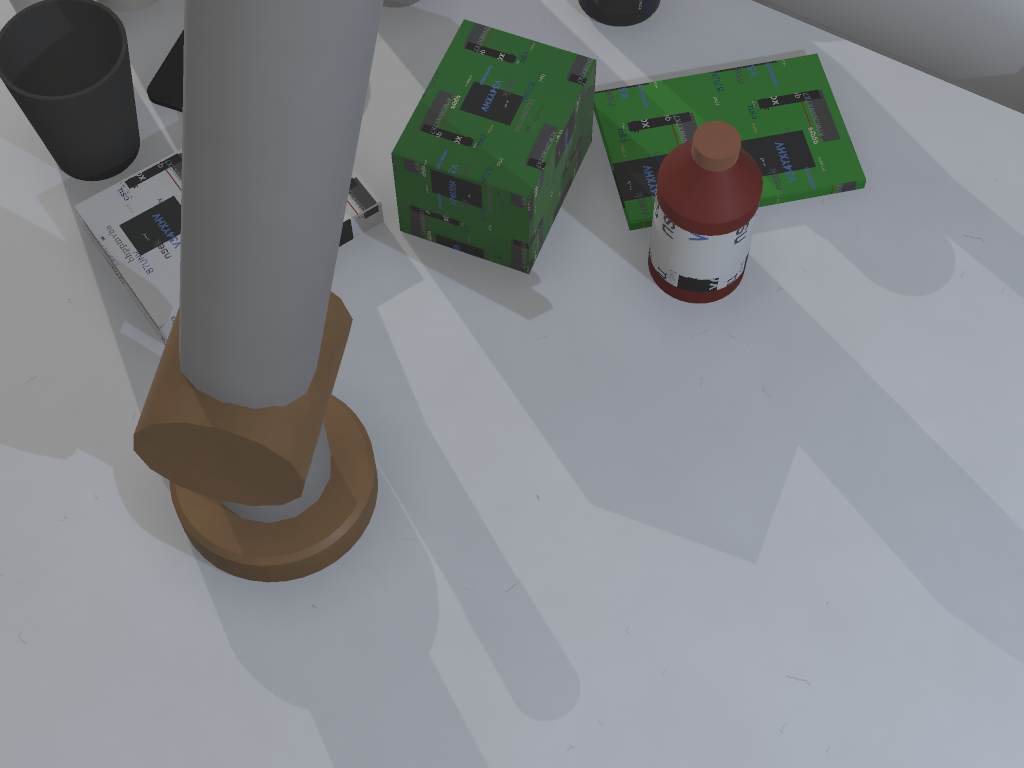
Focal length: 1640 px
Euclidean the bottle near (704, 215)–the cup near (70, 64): 47 cm
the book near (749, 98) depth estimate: 121 cm
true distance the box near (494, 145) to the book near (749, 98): 23 cm
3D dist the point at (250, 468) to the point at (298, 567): 13 cm
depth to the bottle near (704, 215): 105 cm
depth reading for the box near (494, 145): 109 cm
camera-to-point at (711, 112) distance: 120 cm
